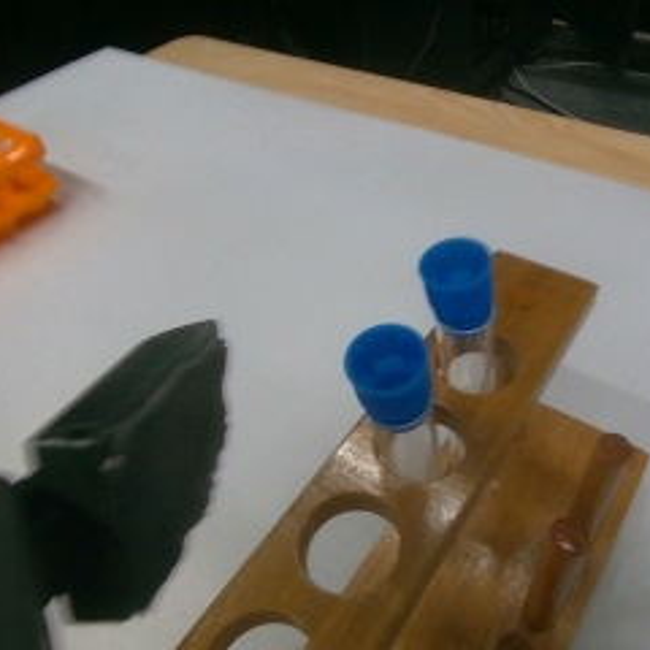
Prompt: how wide the test tube at pixel [388, 353] is (inches)?
Response: Side to side, the width of the test tube at pixel [388, 353] is about 0.5 inches.

